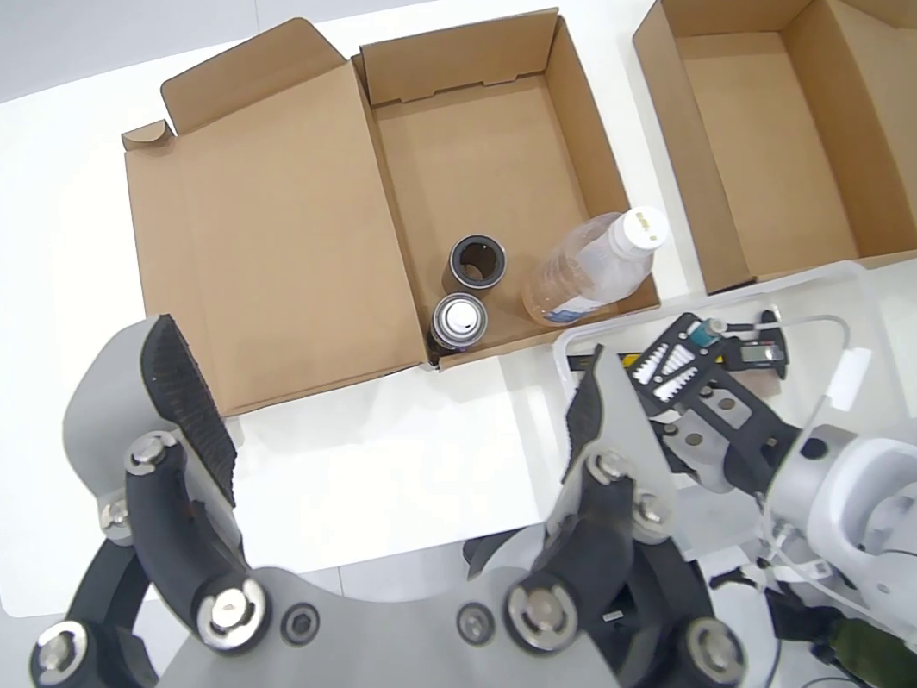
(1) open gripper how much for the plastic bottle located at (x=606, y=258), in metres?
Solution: 0.061 metres
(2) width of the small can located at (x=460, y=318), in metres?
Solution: 0.046 metres
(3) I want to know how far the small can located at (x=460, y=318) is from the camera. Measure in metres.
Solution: 0.327 metres
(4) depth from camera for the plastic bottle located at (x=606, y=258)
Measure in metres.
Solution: 0.278 metres
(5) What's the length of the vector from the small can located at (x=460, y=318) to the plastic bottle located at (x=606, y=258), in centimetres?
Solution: 11.2 centimetres
